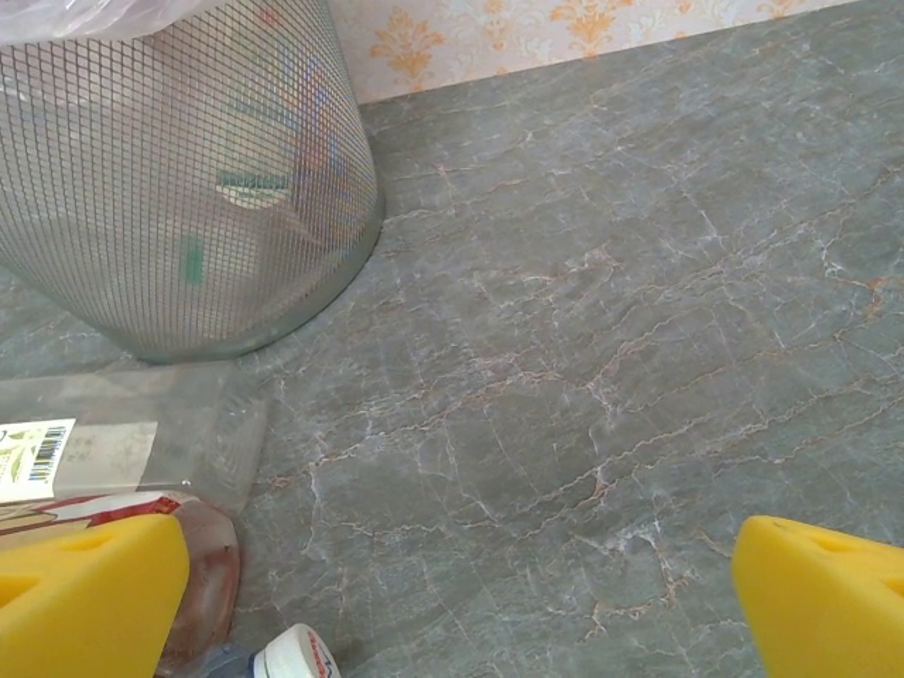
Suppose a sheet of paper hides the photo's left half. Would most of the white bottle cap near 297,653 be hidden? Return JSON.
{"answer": "yes"}

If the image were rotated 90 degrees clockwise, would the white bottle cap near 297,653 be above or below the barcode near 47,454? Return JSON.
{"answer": "below"}

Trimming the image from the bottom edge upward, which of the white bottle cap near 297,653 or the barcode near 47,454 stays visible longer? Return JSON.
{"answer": "the barcode"}

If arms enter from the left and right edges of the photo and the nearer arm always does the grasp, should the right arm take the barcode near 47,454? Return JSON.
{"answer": "no"}

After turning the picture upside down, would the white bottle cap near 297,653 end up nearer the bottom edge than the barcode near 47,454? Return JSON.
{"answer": "no"}

